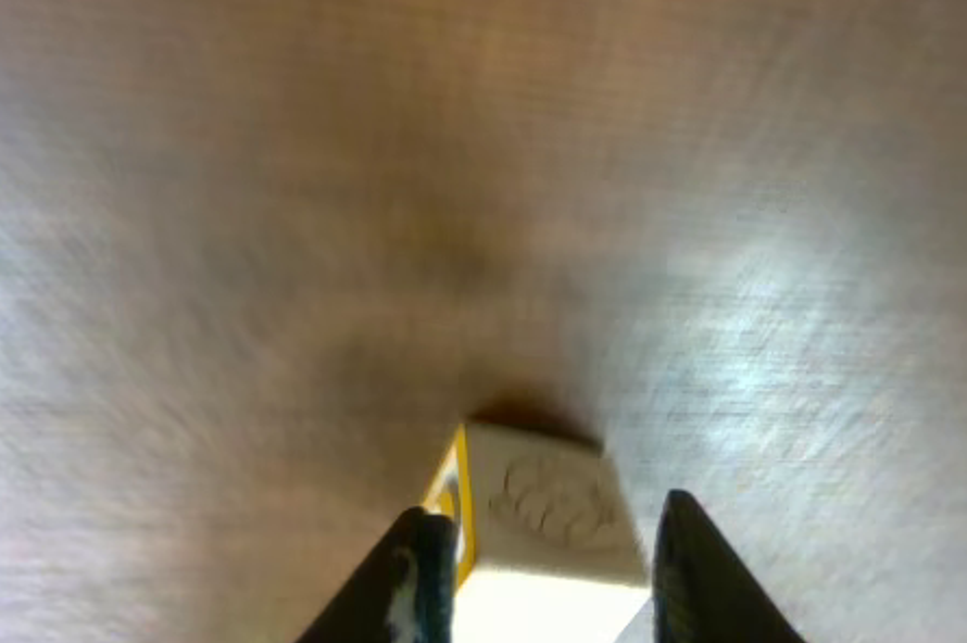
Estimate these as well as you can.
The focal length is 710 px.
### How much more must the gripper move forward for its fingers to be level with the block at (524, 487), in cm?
Approx. 2.0 cm.

